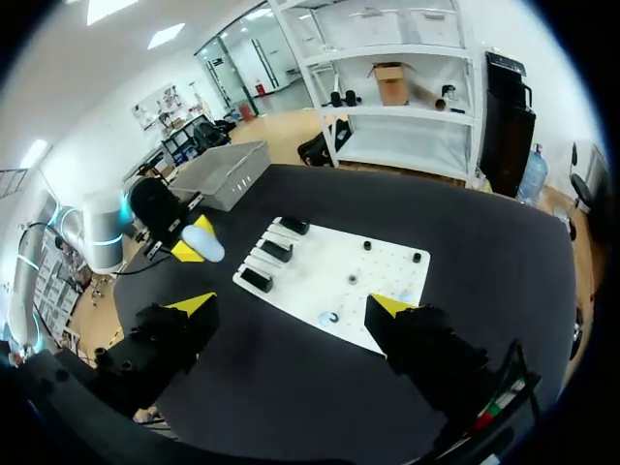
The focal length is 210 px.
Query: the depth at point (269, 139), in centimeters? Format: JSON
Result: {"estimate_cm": 273.4}
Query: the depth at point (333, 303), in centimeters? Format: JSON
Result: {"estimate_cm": 26.7}
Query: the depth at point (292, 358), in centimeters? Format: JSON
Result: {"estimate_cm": 23.5}
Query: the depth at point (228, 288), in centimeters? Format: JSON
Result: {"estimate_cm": 35.0}
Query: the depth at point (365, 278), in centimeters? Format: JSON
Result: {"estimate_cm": 27.5}
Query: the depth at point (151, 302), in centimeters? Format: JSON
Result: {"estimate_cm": 38.8}
